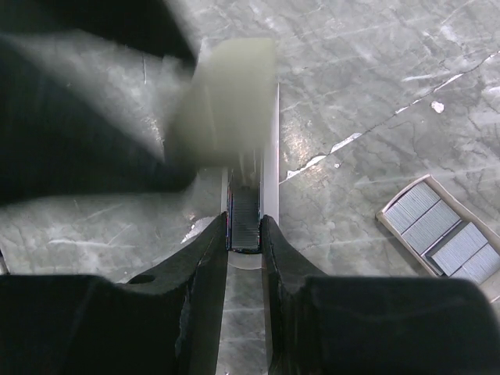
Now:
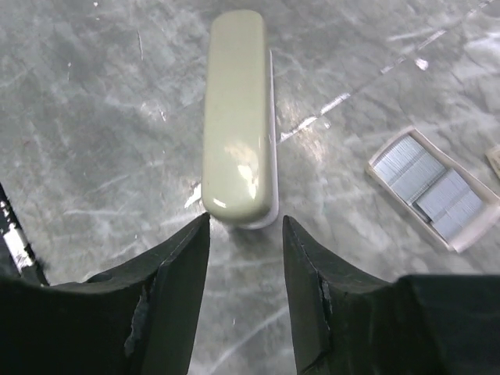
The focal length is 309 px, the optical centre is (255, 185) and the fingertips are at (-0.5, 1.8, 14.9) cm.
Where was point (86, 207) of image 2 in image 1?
[74, 237]
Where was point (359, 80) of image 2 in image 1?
[372, 120]
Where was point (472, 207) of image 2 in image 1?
[490, 263]
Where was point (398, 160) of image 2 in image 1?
[411, 207]
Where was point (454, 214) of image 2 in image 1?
[470, 269]
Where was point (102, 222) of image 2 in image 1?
[90, 254]
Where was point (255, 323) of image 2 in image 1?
out of view
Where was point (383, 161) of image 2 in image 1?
[396, 207]
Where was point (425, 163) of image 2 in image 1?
[440, 212]
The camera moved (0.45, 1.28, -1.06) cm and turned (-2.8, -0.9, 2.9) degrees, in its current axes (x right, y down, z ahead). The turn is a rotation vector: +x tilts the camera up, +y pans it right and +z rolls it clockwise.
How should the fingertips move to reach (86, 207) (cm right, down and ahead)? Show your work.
In image 1: (74, 237)
Lens distortion: small
With the camera's turn undone = (74, 237) rotated by (2.8, 0.9, -2.9) degrees = (84, 230)
Shift in y = 230 - 207 = 23 px
Pixels from centre = 230 - 185 = 45 px
Depth = (focal length × move down - pixels from centre × move ahead) / shift = (309 × 1.28 - 45 × (-1.06)) / 23 = (395.52 - (-47.7)) / 23 = 443.22 / 23 = 19.3 cm
Right of the camera = (x - centre x) × depth / focal length = (86 - 255) × 19.3 / 309 = -10.6 cm
Down from the camera = (y - centre y) × depth / focal length = (207 - 185) × 19.3 / 309 = 1.4 cm
From the fingertips = (right, down, depth) - fingertips = (-10.6, 1.4, 19.3) - (-0.5, 1.8, 14.9) = (-10.1, -0.4, 4.4) cm
Is that point where the fingertips would close? no
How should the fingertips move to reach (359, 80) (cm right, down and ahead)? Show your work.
In image 1: (372, 120)
Lens distortion: small
With the camera's turn undone = (372, 120) rotated by (2.8, 0.9, -2.9) degrees = (375, 98)
Shift in y = 98 - 80 = 18 px
Pixels from centre = 98 - 185 = -87 px
Depth = (focal length × move down - pixels from centre × move ahead) / shift = (309 × 1.28 - (-87) × (-1.06)) / 18 = (395.52 - 92.22) / 18 = 303.3 / 18 = 16.9 cm
Right of the camera = (x - centre x) × depth / focal length = (359 - 255) × 16.9 / 309 = 5.7 cm
Down from the camera = (y - centre y) × depth / focal length = (80 - 185) × 16.9 / 309 = -5.7 cm
From the fingertips = (right, down, depth) - fingertips = (5.7, -5.7, 16.9) - (-0.5, 1.8, 14.9) = (6.2, -7.5, 2.0) cm
Is that point where the fingertips would close? no
